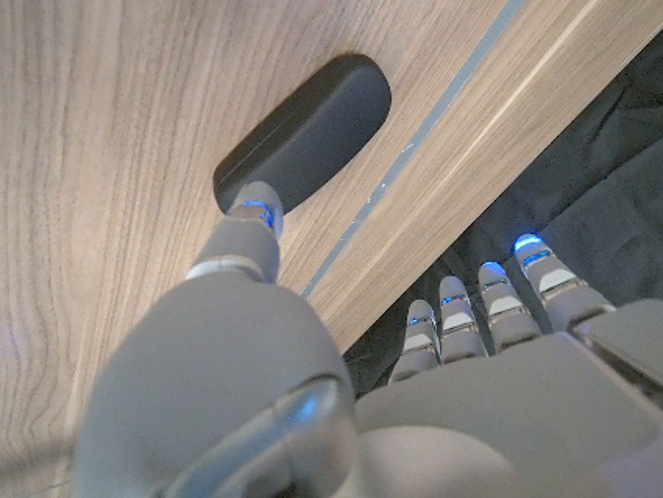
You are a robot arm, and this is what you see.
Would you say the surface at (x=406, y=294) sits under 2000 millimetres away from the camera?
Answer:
yes
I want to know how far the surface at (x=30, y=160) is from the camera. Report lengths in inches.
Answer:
It's 9.1 inches away.
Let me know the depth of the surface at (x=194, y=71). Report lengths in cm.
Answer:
About 23.0 centimetres.
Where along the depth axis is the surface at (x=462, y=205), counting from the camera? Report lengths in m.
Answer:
0.514 metres.
